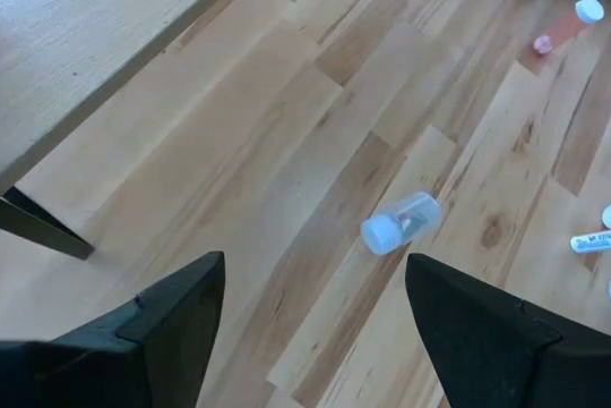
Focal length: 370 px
Query: Find the distance between the round white cap located at <381, 231> and the camera. Give it in inches.
Result: 11.6 inches
Query: I'm curious how wide the white bottle located at <409, 219> is. Give it in inches.
Result: 1.3 inches
Query: Next: overall length of the white bottle located at <409, 219>. Give it in inches.
Result: 2.7 inches
Query: What's the actual width across the round white cap located at <381, 231>? Give it in inches.
Result: 1.2 inches
